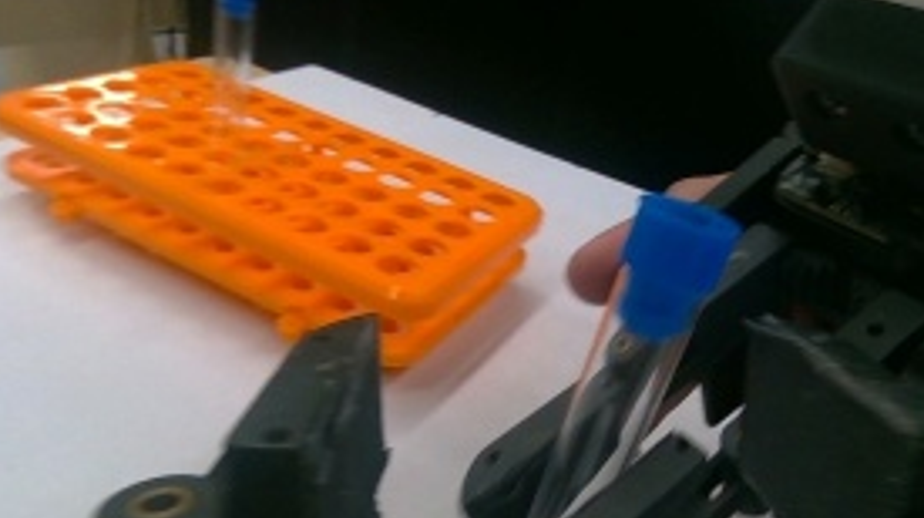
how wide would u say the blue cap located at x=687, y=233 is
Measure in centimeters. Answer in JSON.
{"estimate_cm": 1.5}
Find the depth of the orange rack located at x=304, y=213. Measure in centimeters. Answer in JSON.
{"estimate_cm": 30.8}
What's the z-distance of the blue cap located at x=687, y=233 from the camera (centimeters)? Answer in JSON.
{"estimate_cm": 10.7}
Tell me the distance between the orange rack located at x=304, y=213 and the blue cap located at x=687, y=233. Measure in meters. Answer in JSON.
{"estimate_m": 0.232}
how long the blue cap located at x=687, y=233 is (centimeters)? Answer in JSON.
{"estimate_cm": 2.2}
